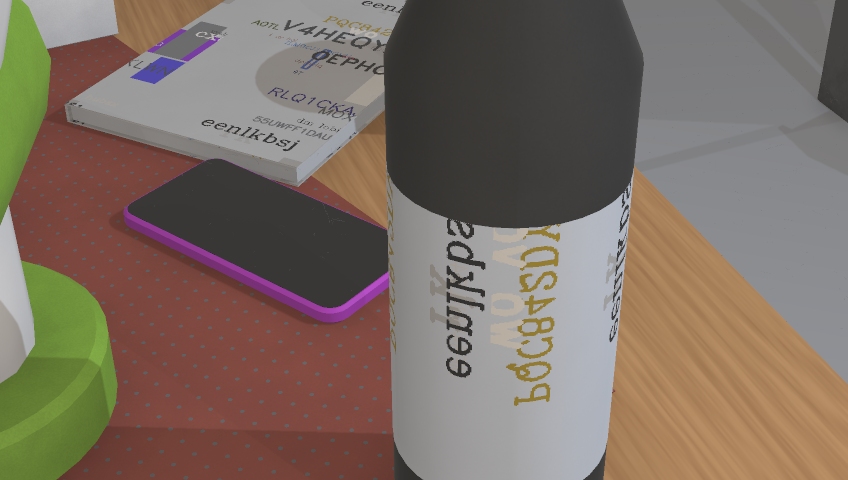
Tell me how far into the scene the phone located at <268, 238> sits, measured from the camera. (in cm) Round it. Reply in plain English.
Somewhere near 63 centimetres.
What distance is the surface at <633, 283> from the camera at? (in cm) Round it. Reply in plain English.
It's roughly 61 centimetres from the lens.
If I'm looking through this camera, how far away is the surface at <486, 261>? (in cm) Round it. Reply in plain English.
The surface at <486, 261> sits about 38 centimetres away.
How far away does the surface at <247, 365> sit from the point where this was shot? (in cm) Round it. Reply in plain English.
The surface at <247, 365> sits about 56 centimetres away.
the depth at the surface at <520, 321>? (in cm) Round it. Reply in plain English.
It's 40 centimetres away.
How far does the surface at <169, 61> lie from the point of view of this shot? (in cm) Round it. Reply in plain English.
Looks like 77 centimetres.
